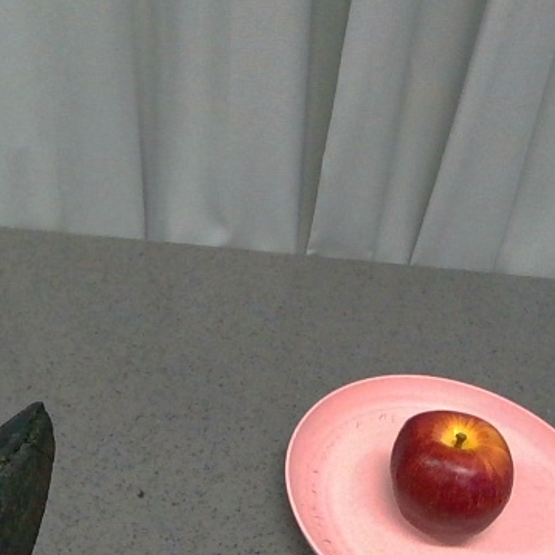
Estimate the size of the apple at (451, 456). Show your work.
Actual span ≈ 8.3 cm
Edges: (451, 411), (451, 540)
Span in the image = 540 − 411 = 129 px
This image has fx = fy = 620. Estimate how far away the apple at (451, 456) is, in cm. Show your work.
Depth = focal length × actual span / span in the image = 620 × 8.3 / 129 = 39.9 cm
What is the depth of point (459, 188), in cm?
69.4
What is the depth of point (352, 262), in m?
0.76
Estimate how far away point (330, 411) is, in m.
0.50
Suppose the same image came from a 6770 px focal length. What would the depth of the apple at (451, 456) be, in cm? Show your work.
Depth = focal length × actual span / span in the image = 6770 × 8.3 / 129 = 435.6 cm
